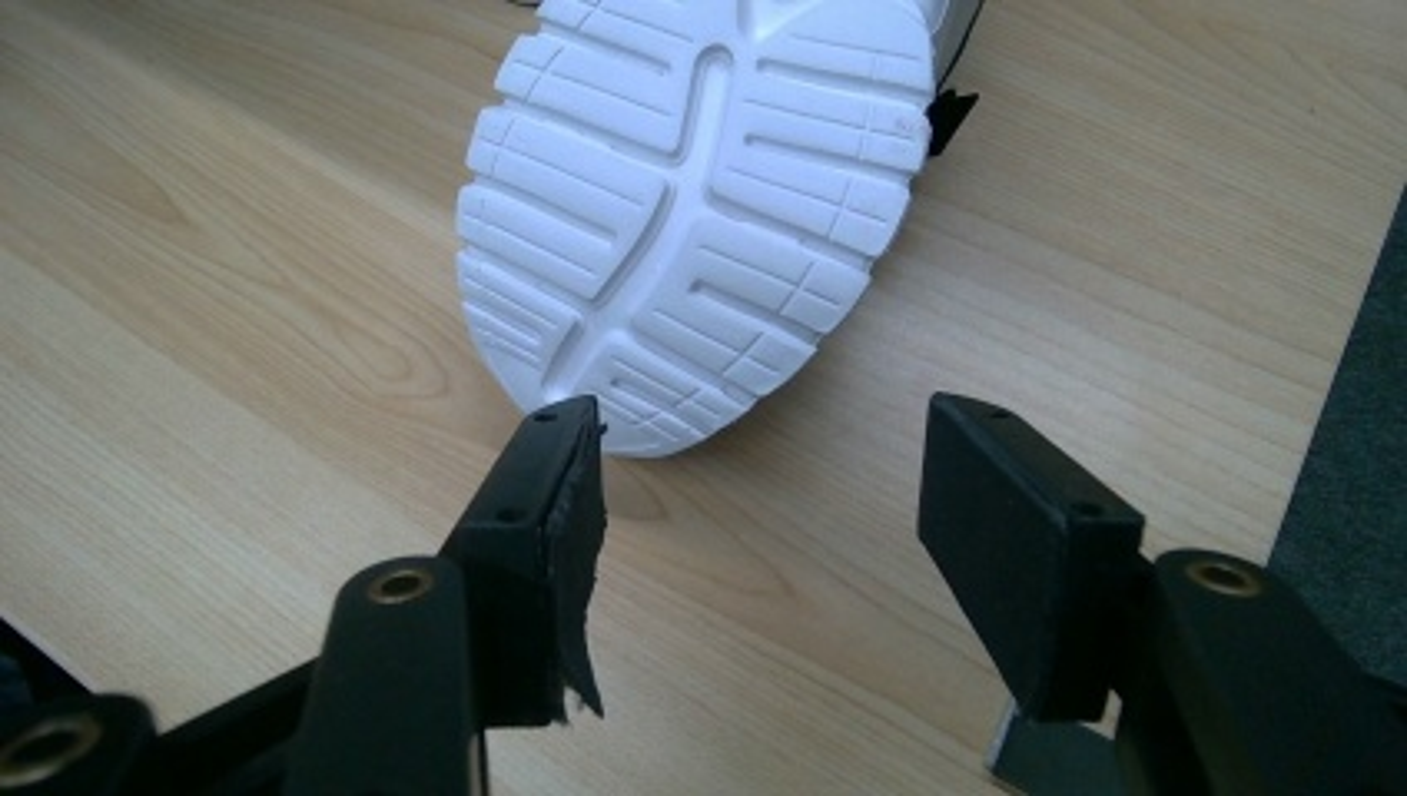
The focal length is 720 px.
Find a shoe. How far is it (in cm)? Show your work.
Position in the image: (701, 140)
Endpoints: (459, 228), (897, 228)
Span in pixels = 897 - 459 = 438 px
Real span ≈ 10.1 cm
Depth = focal length * real span / span in pixels = 720 * 10.1 / 438 = 16.6 cm
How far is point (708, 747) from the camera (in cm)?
18.1
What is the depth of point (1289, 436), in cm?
19.7
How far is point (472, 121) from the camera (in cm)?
25.0
